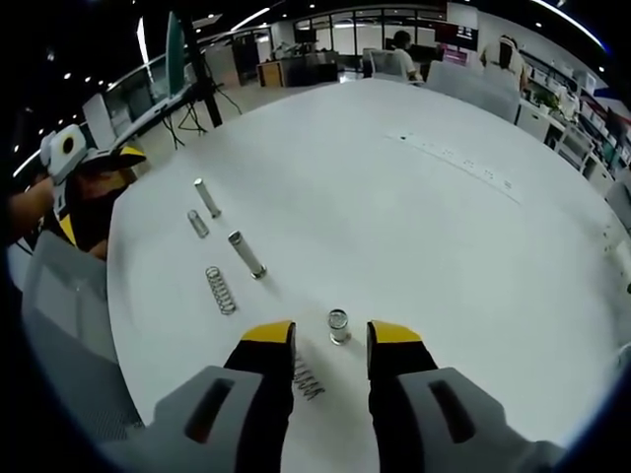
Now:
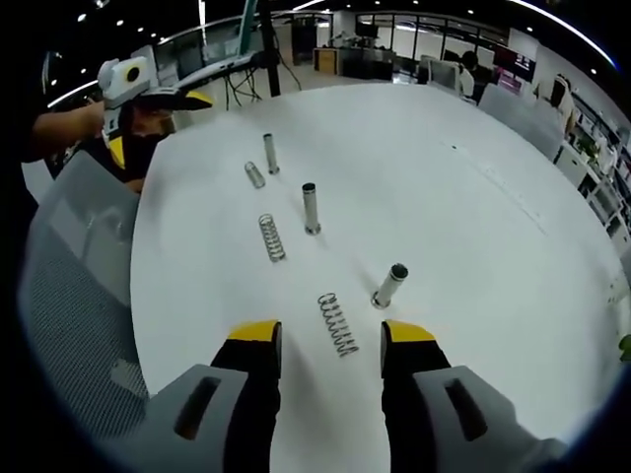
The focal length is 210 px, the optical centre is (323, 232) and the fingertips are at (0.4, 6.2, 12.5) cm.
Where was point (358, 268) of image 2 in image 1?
[310, 305]
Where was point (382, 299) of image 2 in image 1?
[338, 337]
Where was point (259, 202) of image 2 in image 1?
[206, 252]
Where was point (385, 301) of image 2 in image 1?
[343, 336]
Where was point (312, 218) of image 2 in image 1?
[252, 263]
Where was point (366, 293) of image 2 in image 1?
[322, 330]
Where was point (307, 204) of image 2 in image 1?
[240, 253]
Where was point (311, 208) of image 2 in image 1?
[246, 255]
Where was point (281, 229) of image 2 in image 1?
[229, 278]
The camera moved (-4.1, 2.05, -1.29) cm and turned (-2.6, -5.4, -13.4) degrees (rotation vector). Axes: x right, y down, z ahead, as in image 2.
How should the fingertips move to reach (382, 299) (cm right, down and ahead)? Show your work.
In image 1: (338, 337)
Lens distortion: too large to triangulate
Depth by eye ≈ 15.7 cm
Right of the camera ≈ 4.7 cm
Down from the camera ≈ 5.3 cm
From the fingertips = (right, down, depth) - fingertips = (4.7, 5.3, 15.7) - (0.4, 6.2, 12.5) = (4.3, -0.9, 3.2) cm
Between the fingers? no
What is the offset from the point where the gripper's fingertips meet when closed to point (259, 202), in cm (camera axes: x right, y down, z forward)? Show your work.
In image 1: (206, 252)
Lens distortion: too large to triangulate
Depth by eye ≈ 24.6 cm
Right of the camera ≈ -7.8 cm
Down from the camera ≈ -3.7 cm
From the fingertips = (right, down, depth) - fingertips = (-7.8, -3.7, 24.6) - (0.4, 6.2, 12.5) = (-8.2, -9.9, 12.1) cm
Between the fingers? no
